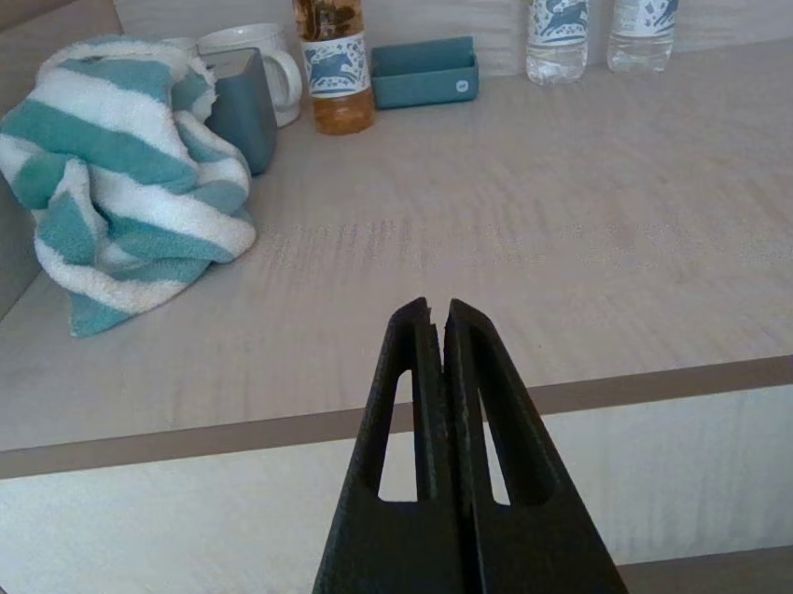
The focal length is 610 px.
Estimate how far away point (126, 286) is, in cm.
38.8
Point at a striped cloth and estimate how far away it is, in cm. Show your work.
Location: (126, 178)
Endpoints: (73, 46), (178, 292)
Size in the image = sqrt((178 - 73)**2 + (292 - 46)**2) = 267 px
True size ~ 18.5 cm
Depth = focal length * true size / size in the image = 610 * 18.5 / 267 = 42.3 cm
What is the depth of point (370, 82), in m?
0.63
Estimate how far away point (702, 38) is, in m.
0.68
